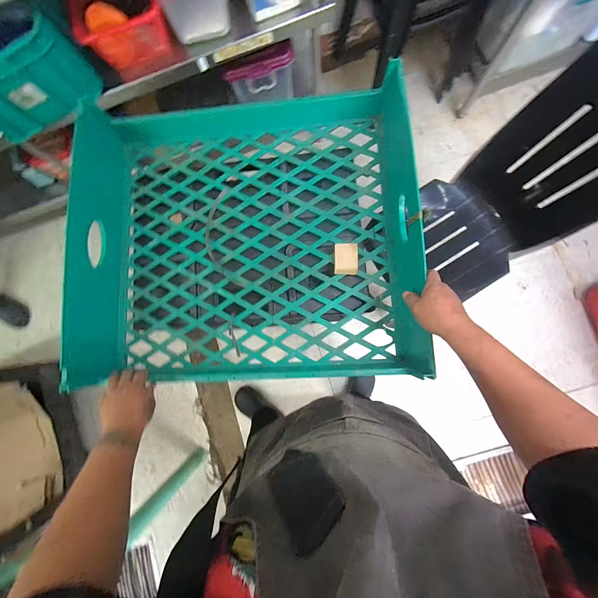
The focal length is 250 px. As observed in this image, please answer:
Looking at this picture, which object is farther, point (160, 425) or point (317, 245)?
point (160, 425)

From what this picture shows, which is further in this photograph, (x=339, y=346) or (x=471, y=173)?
(x=471, y=173)

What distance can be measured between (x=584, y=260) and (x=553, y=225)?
75.5cm

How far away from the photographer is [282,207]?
65.3 centimetres

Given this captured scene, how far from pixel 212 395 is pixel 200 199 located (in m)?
0.918

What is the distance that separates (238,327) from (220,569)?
1.509 feet

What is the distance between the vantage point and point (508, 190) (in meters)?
0.743

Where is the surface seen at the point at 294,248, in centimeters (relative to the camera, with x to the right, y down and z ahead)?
(-1.2, -12.8, 63.9)

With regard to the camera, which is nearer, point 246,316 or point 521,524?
point 521,524

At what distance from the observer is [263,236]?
648 millimetres

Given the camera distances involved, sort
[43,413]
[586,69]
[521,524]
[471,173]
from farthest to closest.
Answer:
[43,413], [471,173], [586,69], [521,524]

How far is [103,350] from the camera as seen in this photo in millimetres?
593

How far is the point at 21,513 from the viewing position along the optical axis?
97.3 cm

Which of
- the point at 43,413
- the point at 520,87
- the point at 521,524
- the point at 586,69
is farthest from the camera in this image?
the point at 520,87

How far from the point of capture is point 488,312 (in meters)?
1.257

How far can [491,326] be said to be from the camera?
125.6 centimetres

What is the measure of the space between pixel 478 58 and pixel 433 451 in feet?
4.916

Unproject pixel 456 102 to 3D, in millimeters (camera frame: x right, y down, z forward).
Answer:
(796, -992, 1274)

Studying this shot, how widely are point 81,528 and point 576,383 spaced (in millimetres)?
1718

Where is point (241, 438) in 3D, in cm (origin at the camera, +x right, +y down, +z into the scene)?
(-27.0, 65.5, 119.0)

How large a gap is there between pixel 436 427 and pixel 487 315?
62.0cm

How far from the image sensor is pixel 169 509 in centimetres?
109.5

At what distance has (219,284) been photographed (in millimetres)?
633
